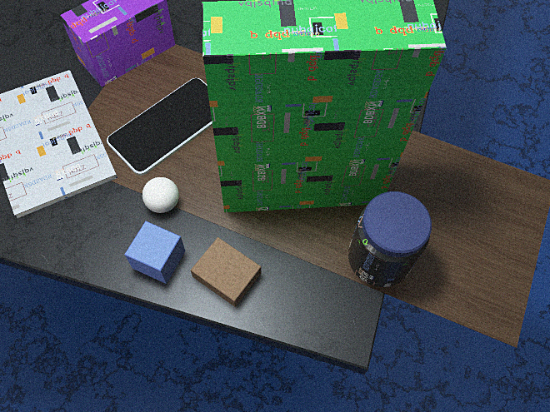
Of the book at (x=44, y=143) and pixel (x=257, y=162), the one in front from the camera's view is pixel (x=257, y=162).
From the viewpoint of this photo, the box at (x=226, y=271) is 63.4 centimeters away.
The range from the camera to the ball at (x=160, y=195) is 65.6 centimeters.
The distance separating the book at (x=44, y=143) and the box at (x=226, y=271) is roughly 29.5 centimeters.
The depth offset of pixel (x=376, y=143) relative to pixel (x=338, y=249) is -10.0 centimeters.
